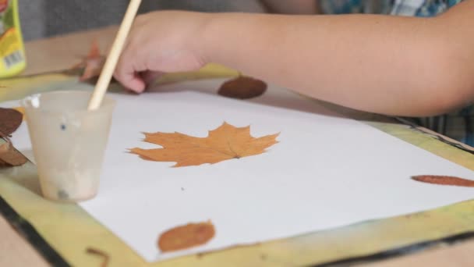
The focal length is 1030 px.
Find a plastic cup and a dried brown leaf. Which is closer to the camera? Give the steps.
Plastic cup: at (68, 142), depth ≈ 69.4 cm
Dried brown leaf: at (205, 146), depth ≈ 80.8 cm
Compare the depths: 69.4 < 80.8
Closer: plastic cup
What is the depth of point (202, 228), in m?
0.680
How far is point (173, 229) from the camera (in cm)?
67.9
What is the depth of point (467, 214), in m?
0.710
